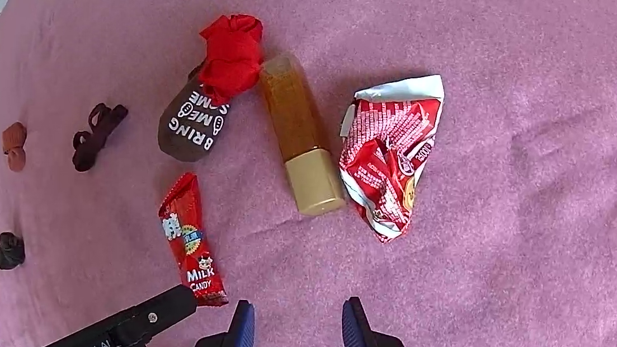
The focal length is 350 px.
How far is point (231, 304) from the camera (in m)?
0.26
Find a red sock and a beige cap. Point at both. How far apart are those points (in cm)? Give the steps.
Red sock: at (233, 59), depth ≈ 23.1 cm
Beige cap: at (315, 183), depth ≈ 21.3 cm
Offset in the image plane ≈ 11.2 cm
Depth offset = 23.1 - 21.3 = 1.8 cm
Straight-line distance = √(offset in the image plane² + depth offset²) = √(11.2² + 1.8²) = 11.3 cm
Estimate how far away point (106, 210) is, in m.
0.34
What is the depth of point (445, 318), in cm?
19.6
